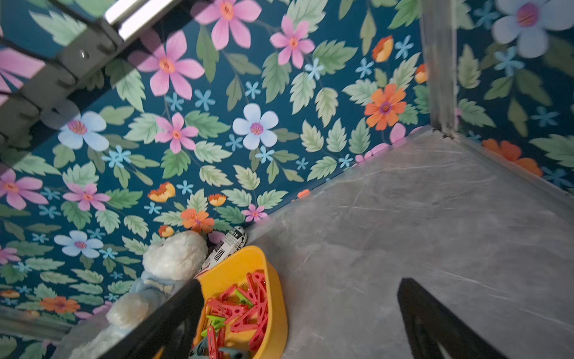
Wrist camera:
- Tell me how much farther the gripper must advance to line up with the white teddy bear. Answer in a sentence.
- In the pointing direction, the distance still to close between the jaws and the white teddy bear is 9.0 inches.
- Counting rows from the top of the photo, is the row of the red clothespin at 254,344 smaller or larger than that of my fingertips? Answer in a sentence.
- The row number is larger for the red clothespin at 254,344.
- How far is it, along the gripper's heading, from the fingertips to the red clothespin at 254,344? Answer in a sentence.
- Ignoring sideways offset, the red clothespin at 254,344 is ahead of the fingertips along the approach axis by 3.9 inches.
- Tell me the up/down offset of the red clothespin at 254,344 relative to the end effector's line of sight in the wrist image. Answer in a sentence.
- According to the wrist camera, the red clothespin at 254,344 sits relative to the claw's center line at 10.1 inches down.
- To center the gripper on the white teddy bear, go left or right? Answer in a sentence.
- To bring the tool in line with the white teddy bear, nudge it left.
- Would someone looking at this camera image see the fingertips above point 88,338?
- Yes.
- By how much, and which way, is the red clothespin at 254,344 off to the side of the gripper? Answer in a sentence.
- The left/right displacement of the red clothespin at 254,344 relative to the tool tip is 2.5 inches to the left.
